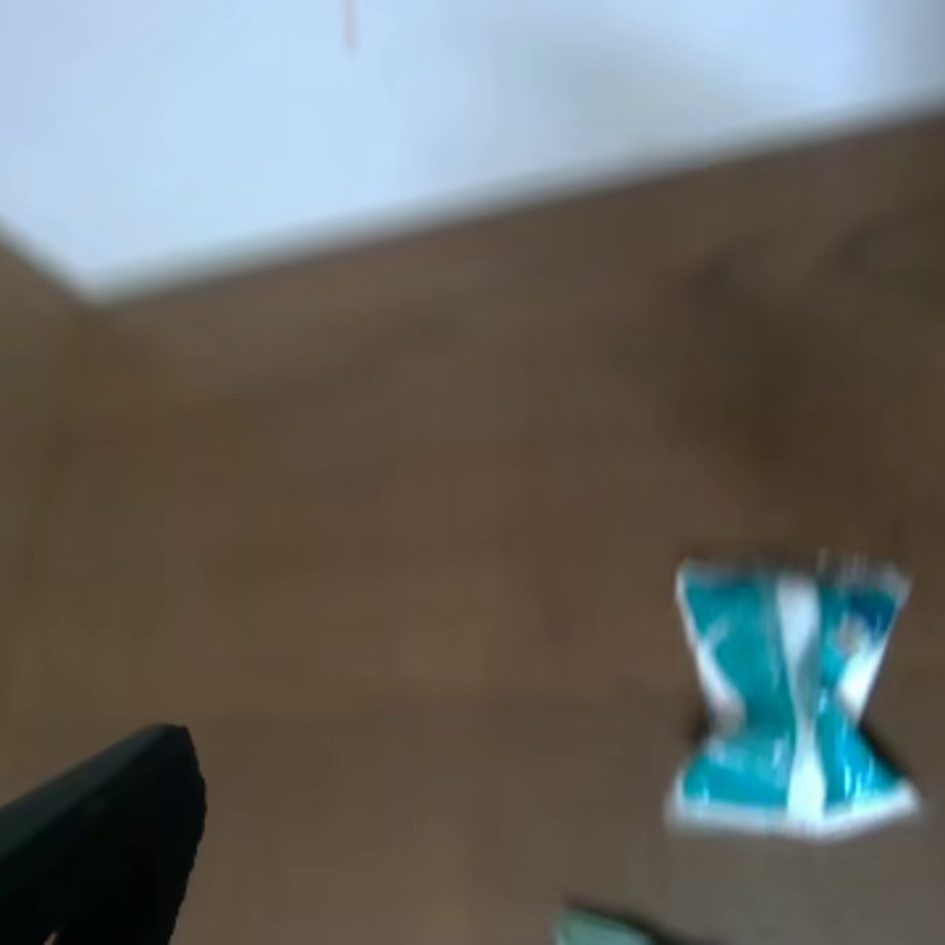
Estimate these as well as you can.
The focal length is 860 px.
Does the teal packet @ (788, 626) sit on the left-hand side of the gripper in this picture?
nope
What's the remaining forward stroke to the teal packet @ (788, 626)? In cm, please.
28.0 cm
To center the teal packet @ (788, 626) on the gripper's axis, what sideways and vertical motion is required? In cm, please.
12.2 cm right / 18.4 cm down
